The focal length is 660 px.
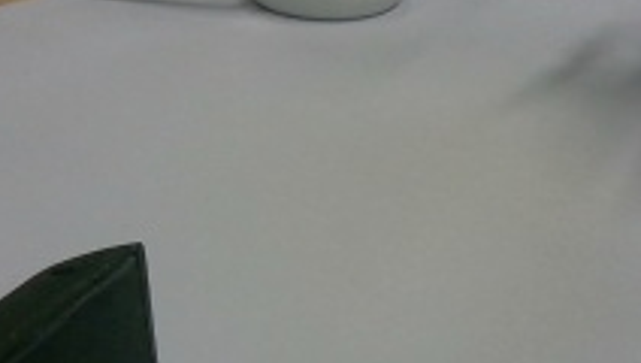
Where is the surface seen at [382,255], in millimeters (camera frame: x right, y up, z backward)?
(24, -29, -252)

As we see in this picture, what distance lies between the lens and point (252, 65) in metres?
0.40

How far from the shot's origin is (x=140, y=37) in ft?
1.42

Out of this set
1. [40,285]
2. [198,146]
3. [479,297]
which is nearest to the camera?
[40,285]

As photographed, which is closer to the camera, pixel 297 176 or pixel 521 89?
pixel 297 176

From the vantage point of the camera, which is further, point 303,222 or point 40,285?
point 303,222

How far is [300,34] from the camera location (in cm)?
43.6

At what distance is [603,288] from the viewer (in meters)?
0.23

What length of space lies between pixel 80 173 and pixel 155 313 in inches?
3.94

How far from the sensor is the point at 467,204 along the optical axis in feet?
0.91

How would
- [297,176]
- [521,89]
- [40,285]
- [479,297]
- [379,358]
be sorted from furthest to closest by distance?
[521,89] → [297,176] → [479,297] → [379,358] → [40,285]

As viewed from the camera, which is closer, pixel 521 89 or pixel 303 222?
pixel 303 222

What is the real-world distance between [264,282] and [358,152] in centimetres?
9.8

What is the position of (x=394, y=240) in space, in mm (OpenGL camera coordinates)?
(30, -24, -260)

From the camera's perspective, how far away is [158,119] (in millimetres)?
344

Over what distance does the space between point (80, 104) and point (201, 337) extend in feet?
0.60

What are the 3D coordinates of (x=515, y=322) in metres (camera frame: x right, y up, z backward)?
(0.068, -0.049, -0.219)

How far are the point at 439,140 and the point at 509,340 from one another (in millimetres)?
134

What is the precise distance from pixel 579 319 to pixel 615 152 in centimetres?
12.5

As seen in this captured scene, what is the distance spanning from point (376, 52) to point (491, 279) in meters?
0.21

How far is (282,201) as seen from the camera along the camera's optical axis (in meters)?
0.28

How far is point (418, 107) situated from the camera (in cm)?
35.5

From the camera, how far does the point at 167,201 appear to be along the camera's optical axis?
28.6cm
